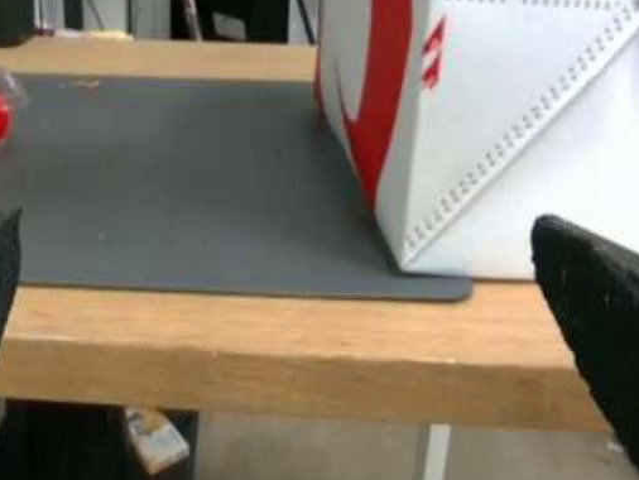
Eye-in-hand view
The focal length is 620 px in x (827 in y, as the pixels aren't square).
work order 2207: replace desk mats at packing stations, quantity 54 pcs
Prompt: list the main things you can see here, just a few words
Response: wooden table, grey mat, red and white box-like object, black gripper tips

Prompt: Looking at this photo, would you say the spot at pixel (58,13) is nearer to the camera than the mat at (145,181)? Yes or no?
Response: no

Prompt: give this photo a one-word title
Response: workbench

Prompt: What depth does the camera see the spot at pixel (293,224) at? Measure in centimetres. A rough figure will do. Say it as you would aloud.
Response: thirty-three centimetres

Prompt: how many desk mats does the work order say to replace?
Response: the work order says to replace 54 pcs.

Prompt: Checking: how far is the spot at pixel (115,449) from my camera right now? Measure in centimetres. A rough figure will do. Say it as you would aloud.
Response: one hundred twenty-six centimetres

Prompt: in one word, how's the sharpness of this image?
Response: blurry

Prompt: Say whether the spot at pixel (102,233) is located less than 40 centimetres from the camera that shot this. Yes or no?
Response: yes

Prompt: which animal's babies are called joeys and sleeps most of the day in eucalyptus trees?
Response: the koala

